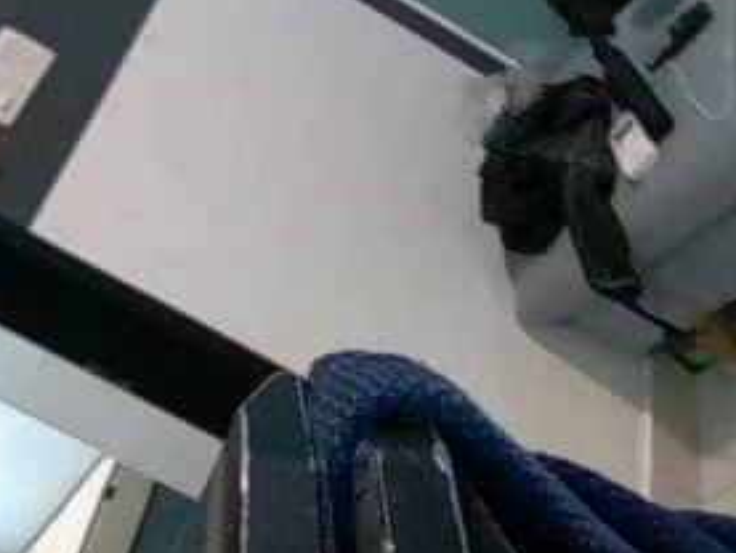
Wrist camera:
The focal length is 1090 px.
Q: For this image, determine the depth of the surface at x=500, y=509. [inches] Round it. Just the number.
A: 4
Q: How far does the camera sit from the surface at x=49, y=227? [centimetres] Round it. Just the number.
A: 117
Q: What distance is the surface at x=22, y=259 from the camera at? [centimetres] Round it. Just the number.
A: 115
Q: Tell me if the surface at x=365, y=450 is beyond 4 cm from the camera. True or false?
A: True
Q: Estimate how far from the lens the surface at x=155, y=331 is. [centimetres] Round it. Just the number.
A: 119
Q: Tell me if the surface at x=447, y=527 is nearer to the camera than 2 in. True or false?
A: False
